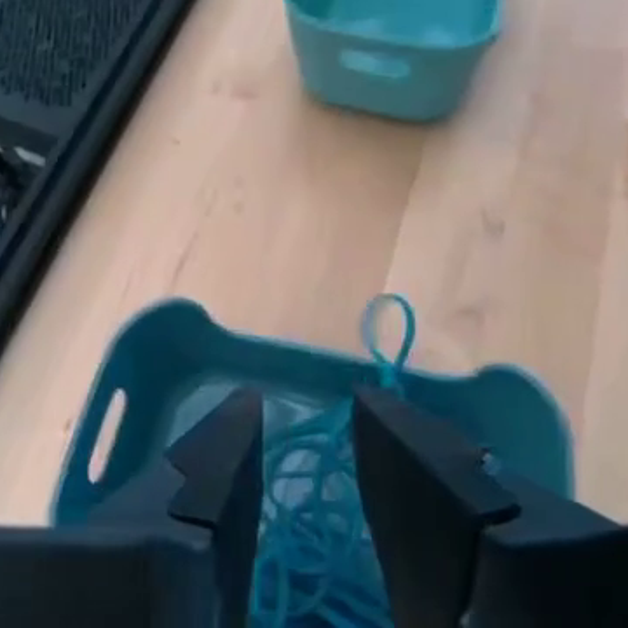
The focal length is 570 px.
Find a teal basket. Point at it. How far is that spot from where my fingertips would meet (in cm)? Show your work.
Where the fingertips would meet: at (311, 419), depth ≈ 11.0 cm
Teal basket: at (388, 51), depth ≈ 25.6 cm
Ahead = object depth - fingertip depth = 25.6 - 11.0 = 14.6 cm
Right of the fingertips ≈ 4.8 cm
Down from the fingertips ≈ -14.1 cm
Total distance = sqrt(ahead^2 + right^2 + down^2) = sqrt(14.6^2 + 4.8^2 + (-14.1)^2) = 20.9 cm
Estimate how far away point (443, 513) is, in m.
0.069
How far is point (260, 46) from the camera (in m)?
0.326
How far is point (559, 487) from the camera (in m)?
0.173
